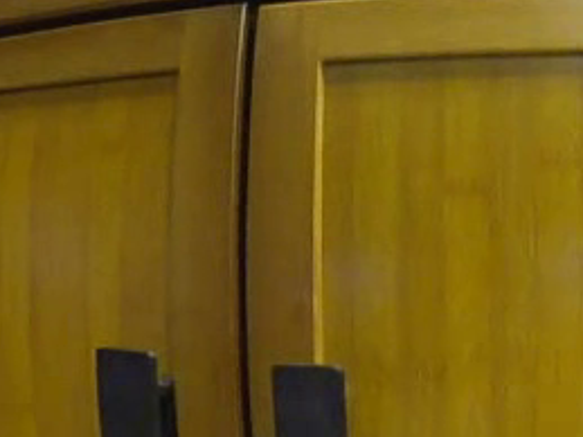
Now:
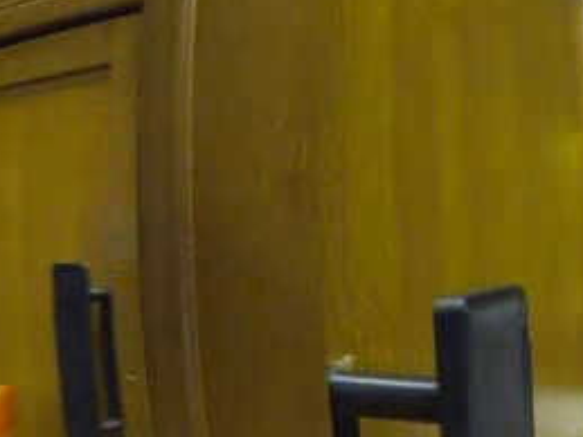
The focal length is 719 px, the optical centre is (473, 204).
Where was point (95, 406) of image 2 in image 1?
out of view
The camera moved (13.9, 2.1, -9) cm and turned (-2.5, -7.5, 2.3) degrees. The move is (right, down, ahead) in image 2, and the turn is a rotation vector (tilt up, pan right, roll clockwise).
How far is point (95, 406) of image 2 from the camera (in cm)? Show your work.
Match in image 1: out of view, so can't triangulate
Depth ≈ 39.5 cm
